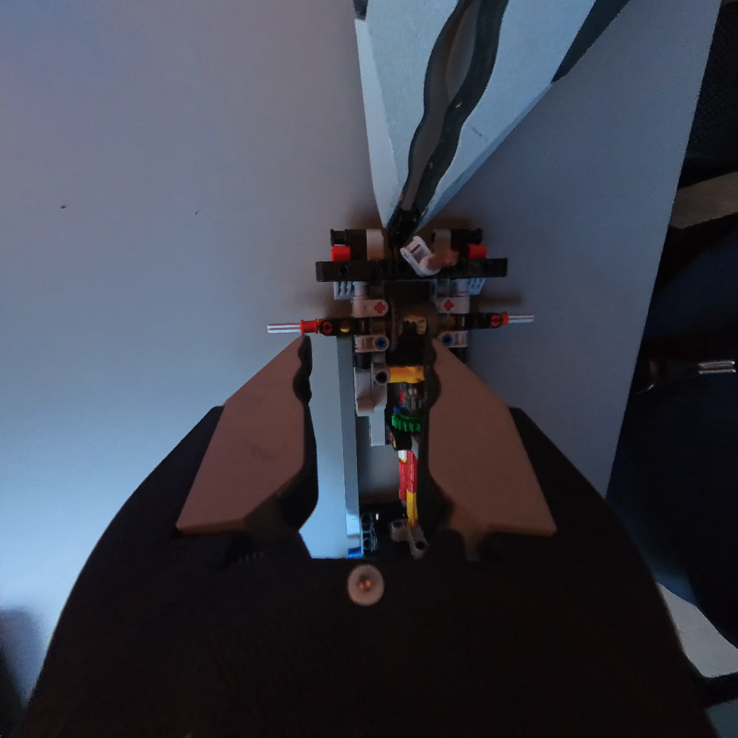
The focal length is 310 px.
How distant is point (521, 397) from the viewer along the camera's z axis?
18.8 centimetres

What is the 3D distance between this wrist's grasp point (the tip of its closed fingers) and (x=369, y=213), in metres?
0.06

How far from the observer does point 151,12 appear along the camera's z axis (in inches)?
5.04

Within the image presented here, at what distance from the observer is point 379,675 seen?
41 millimetres

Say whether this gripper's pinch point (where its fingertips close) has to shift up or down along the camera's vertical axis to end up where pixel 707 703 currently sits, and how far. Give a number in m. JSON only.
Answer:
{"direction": "down", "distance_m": 0.333}

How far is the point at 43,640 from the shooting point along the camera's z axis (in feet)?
0.60

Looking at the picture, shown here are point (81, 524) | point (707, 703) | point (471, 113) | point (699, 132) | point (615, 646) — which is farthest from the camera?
point (707, 703)

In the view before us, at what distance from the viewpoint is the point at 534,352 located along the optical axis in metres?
0.18

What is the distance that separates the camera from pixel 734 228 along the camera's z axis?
0.19m

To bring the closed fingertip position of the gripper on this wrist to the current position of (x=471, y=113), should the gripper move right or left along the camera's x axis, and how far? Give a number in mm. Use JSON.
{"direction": "right", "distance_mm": 34}

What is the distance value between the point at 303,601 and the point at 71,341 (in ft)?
0.58

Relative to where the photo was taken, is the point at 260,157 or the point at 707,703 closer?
the point at 260,157

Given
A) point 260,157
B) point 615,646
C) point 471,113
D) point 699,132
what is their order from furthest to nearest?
point 699,132 > point 260,157 > point 471,113 > point 615,646

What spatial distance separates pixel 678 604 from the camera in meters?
1.29

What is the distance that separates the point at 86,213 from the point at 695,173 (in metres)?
0.38

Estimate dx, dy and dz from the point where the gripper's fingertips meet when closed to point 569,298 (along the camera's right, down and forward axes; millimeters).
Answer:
(115, -26, 26)

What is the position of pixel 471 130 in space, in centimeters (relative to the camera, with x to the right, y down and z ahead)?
(3.5, -8.1, 10.5)

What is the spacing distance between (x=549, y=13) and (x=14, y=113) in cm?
20.3

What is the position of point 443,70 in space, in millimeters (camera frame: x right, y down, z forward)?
(34, -137, 143)

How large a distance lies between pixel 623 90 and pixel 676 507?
0.26 meters

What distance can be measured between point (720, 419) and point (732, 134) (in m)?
0.18

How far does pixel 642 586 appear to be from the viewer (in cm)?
5.3

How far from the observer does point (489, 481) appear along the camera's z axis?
0.231ft

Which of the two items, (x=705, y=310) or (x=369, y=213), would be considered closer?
(x=369, y=213)

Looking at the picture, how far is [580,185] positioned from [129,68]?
0.718ft

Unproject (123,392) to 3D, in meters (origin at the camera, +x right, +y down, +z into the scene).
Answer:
(-0.126, 0.012, 0.159)

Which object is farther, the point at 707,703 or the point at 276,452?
the point at 707,703
